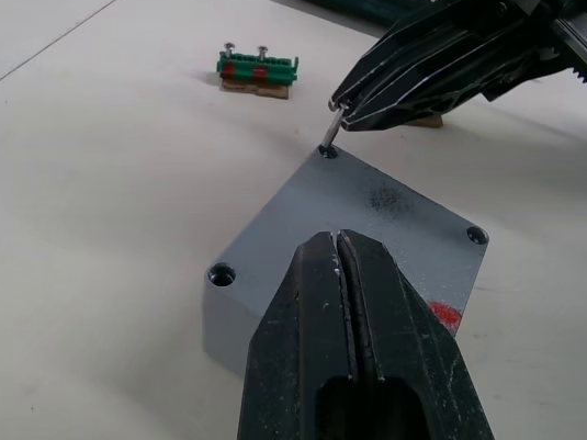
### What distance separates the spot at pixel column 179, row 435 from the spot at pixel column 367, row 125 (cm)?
about 12.5 centimeters

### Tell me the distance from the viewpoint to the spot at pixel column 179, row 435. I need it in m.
about 0.147 meters

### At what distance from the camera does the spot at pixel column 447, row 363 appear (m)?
about 0.061 meters

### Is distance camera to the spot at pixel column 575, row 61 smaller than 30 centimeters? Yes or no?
yes

